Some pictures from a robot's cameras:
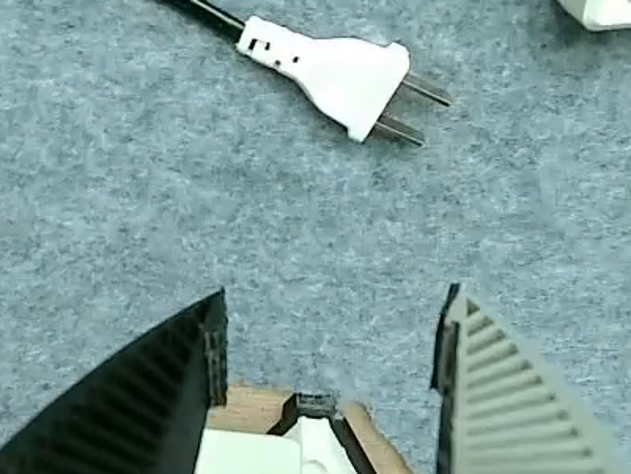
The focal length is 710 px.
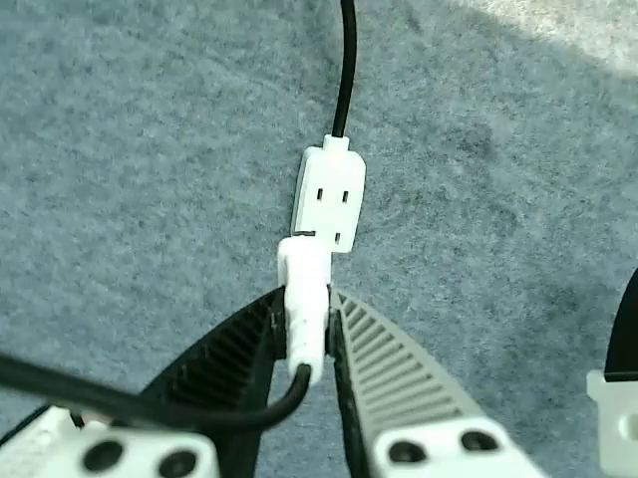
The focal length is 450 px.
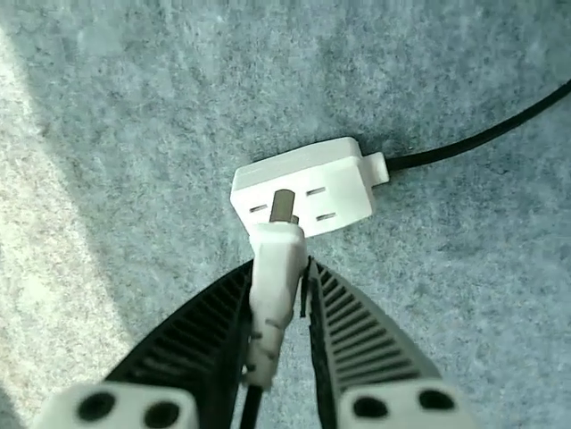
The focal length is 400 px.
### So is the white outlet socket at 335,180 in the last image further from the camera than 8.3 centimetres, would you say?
Yes

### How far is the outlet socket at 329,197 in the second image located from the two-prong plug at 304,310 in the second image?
9.7 centimetres

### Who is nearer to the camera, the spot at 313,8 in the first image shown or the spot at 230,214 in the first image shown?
The spot at 313,8 in the first image shown

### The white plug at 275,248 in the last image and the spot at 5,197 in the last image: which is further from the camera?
The spot at 5,197 in the last image

